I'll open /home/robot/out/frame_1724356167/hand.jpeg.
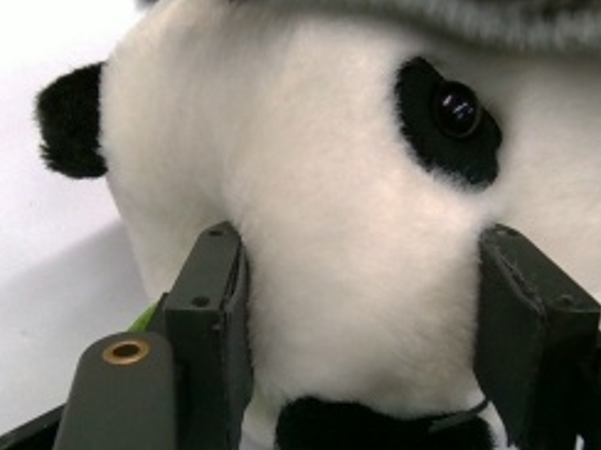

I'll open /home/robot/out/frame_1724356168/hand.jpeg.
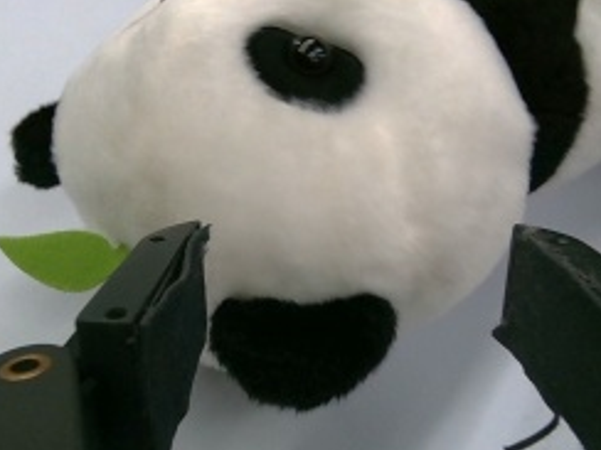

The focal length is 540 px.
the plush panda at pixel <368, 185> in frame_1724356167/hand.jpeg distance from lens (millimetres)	89
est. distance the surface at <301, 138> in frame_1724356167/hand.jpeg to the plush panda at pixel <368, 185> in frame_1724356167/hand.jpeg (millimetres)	14
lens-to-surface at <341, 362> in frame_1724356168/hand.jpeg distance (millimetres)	119
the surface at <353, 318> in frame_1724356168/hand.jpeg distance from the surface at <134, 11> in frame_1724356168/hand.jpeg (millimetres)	277
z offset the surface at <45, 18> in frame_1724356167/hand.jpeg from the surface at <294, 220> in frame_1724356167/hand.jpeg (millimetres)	152
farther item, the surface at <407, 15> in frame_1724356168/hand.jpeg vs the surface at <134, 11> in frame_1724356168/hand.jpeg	surface at <134, 11> in frame_1724356168/hand.jpeg
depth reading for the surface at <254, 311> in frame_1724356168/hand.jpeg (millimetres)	122
